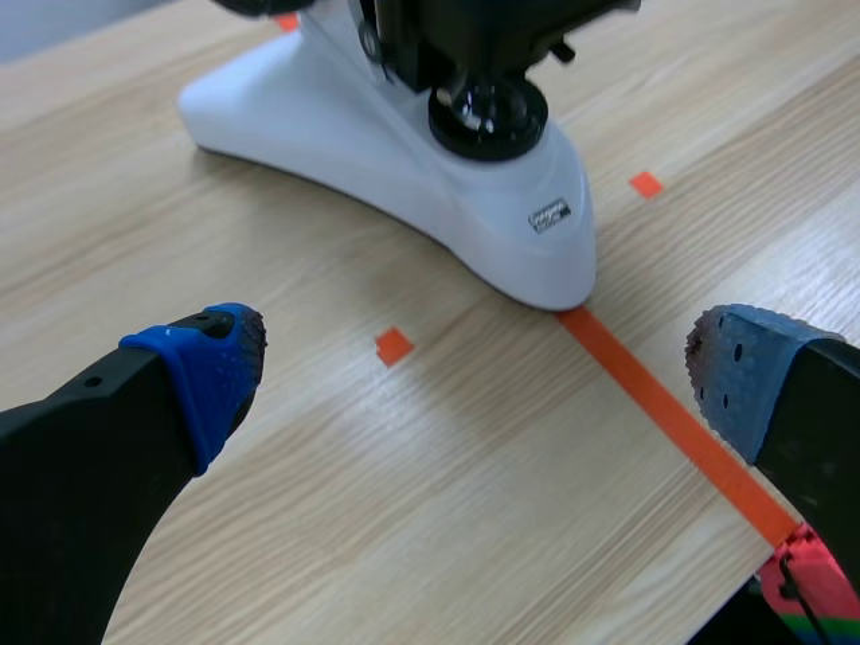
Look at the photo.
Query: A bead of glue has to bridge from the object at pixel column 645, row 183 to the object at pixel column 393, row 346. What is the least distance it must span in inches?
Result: 7.8 inches.
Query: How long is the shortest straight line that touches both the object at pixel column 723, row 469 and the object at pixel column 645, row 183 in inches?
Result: 4.2 inches.
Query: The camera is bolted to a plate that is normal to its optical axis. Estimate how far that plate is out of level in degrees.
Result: 28°.
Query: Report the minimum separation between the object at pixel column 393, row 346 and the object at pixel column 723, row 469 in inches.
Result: 3.6 inches.
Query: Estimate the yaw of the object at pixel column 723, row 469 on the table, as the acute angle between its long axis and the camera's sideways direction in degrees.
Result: 54°.
